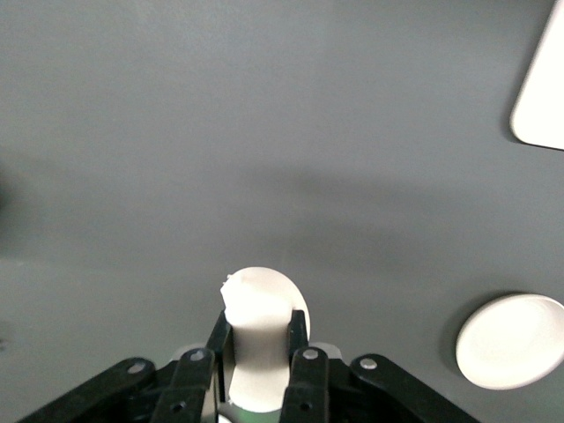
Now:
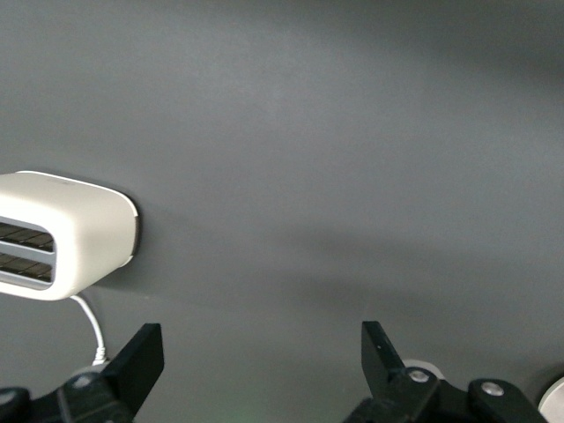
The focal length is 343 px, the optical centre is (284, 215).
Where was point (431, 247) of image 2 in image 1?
[353, 182]
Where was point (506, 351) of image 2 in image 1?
[432, 287]
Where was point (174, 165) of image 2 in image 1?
[23, 93]
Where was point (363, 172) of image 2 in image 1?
[269, 95]
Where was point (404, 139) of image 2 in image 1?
[316, 51]
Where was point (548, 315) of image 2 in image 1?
[474, 247]
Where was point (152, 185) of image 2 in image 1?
out of view
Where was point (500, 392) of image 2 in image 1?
on the gripper
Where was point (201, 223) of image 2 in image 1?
[74, 169]
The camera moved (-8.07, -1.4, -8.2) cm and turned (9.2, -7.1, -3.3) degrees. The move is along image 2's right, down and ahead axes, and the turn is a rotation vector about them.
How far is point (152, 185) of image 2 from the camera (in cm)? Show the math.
Same point in image 1: out of view, so can't triangulate
Estimated depth ≈ 56.2 cm
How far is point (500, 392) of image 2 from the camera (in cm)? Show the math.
Same point in image 1: it moves with the camera, so can't triangulate
Estimated depth ≈ 9.4 cm
